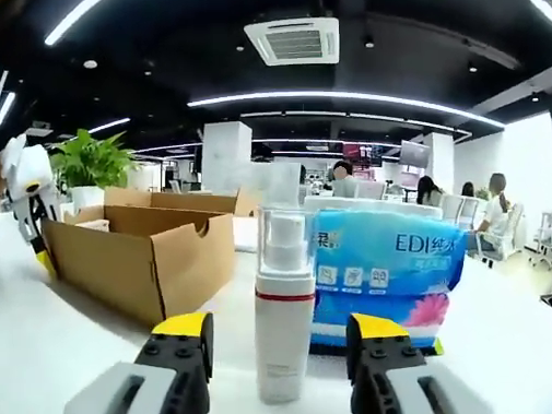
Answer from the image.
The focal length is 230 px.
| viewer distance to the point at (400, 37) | 177.8 cm |
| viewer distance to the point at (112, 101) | 320.1 cm |
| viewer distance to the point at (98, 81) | 245.2 cm |
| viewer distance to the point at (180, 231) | 19.4 cm |
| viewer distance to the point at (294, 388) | 10.6 cm |
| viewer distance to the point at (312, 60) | 245.1 cm |
